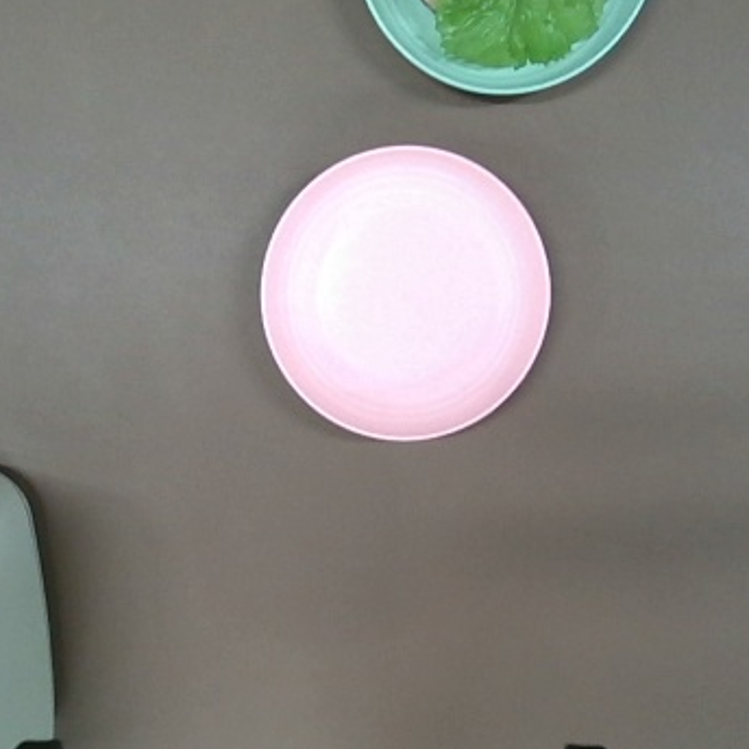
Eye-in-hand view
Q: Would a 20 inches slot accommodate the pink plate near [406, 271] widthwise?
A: Yes
